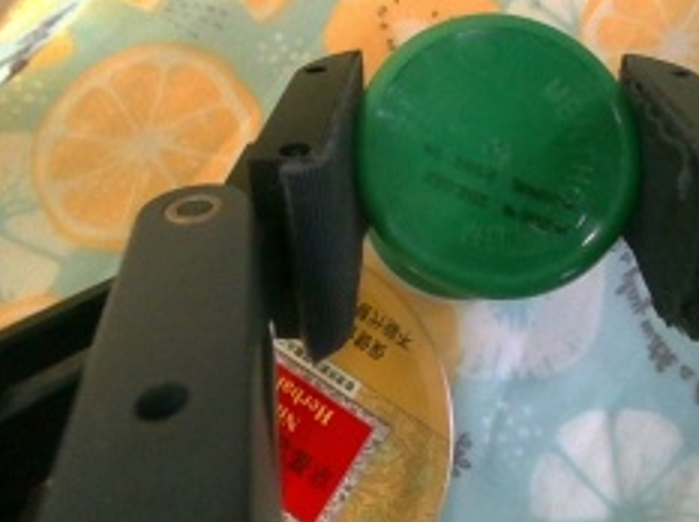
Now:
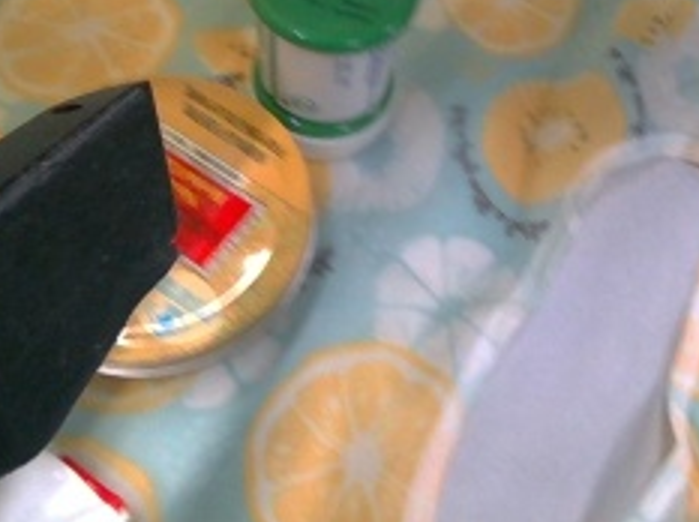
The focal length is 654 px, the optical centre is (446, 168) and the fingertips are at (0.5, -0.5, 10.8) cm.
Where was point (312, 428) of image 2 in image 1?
out of view
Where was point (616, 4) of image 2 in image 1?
out of view
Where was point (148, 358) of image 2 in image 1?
out of view
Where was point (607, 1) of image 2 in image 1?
out of view
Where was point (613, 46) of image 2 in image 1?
out of view
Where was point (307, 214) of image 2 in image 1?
[443, 434]
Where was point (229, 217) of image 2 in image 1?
[342, 448]
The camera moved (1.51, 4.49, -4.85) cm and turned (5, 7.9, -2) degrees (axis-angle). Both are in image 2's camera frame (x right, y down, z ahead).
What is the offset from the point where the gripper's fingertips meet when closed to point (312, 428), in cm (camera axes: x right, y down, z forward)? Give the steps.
Match in image 1: out of view, so can't triangulate
Depth by eye ≈ 15.5 cm
Right of the camera = (x − centre x) × depth ÷ focal length = (312 − 446) × 15.5 ÷ 654 = -3.2 cm
Down from the camera = (y − centre y) × depth ÷ focal length = (428 − 168) × 15.5 ÷ 654 = 6.2 cm
From the fingertips = (right, down, depth) − fingertips = (-3.2, 6.2, 15.5) − (0.5, -0.5, 10.8) = (-3.7, 6.7, 4.7) cm
Would closing now pinch that exact spot? no
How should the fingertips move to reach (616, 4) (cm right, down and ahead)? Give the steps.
Match in image 1: out of view, so can't triangulate
Depth by eye ≈ 21.6 cm
Right of the camera = (x − centre x) × depth ÷ focal length = (616 − 446) × 21.6 ÷ 654 = 5.6 cm
Down from the camera = (y − centre y) × depth ÷ focal length = (4 − 168) × 21.6 ÷ 654 = -5.4 cm
From the fingertips = (right, down, depth) − fingertips = (5.6, -5.4, 21.6) − (0.5, -0.5, 10.8) = (5.1, -4.9, 10.8) cm
Would closing now pinch that exact spot? no
